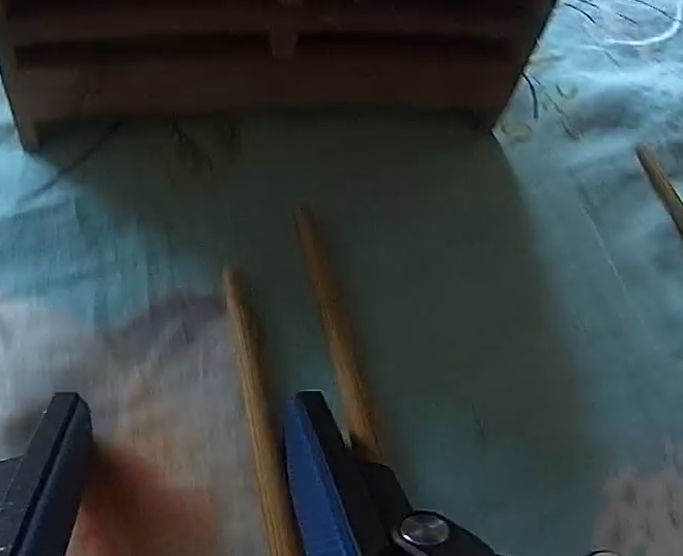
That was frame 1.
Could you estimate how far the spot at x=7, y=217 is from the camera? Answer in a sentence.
The depth is 137 millimeters.
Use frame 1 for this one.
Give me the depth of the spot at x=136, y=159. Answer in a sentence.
The spot at x=136, y=159 sits about 155 millimeters away.
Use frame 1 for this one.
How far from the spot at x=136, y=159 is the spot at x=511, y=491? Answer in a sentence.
The distance is about 121 millimeters.
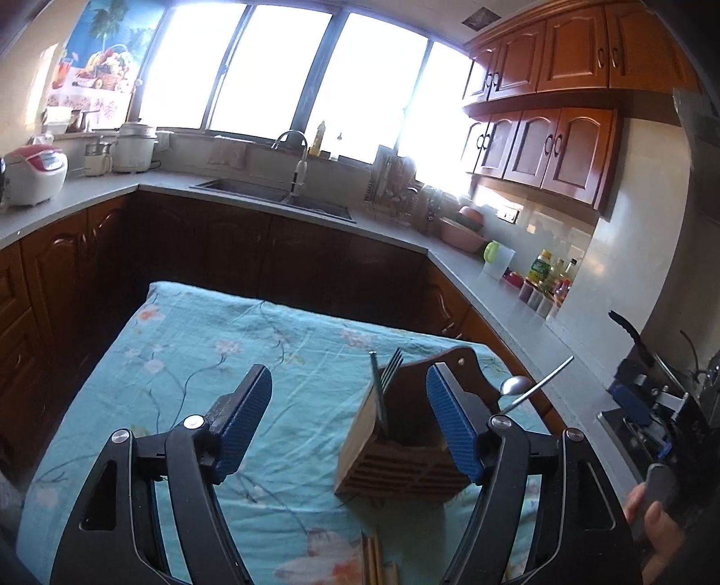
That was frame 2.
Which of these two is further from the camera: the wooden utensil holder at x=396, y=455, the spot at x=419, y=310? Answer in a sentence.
I think the spot at x=419, y=310.
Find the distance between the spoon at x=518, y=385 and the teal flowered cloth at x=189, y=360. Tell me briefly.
roughly 417 millimeters
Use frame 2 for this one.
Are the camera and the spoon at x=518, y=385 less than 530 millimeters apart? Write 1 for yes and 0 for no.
1
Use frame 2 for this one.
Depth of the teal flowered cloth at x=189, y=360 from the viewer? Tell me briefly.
Estimated at 343 millimeters.
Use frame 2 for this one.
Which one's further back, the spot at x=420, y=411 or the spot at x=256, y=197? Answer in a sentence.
The spot at x=256, y=197 is further.
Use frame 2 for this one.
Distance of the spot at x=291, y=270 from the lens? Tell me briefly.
Roughly 1238 millimeters.
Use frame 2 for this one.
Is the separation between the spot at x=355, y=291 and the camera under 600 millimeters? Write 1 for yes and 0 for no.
0
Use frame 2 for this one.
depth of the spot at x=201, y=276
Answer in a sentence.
The depth is 1199 millimeters.
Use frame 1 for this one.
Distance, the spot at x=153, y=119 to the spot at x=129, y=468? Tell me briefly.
Looks like 93 millimeters.
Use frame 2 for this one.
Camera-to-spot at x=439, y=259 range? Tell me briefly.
Depth: 1118 millimeters.
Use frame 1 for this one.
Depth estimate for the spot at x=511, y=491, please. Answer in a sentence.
I'd say 133 millimeters.
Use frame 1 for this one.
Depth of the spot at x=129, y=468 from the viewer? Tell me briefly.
About 117 millimeters.
